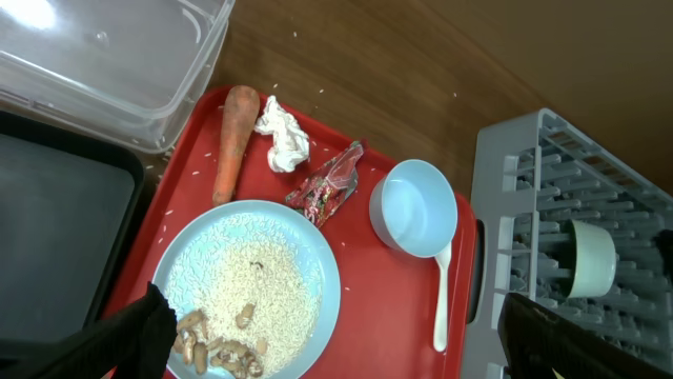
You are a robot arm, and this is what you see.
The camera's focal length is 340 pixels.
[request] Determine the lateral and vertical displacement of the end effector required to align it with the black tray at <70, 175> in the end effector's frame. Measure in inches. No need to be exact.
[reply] left by 9in, down by 2in
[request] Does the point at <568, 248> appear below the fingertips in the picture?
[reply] no
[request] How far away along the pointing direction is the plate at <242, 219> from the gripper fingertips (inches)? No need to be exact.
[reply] about 9in
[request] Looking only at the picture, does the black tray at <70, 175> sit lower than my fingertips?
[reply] no
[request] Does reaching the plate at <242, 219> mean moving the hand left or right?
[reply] left
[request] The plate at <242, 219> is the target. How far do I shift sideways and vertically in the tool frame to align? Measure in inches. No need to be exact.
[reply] left by 4in, down by 4in
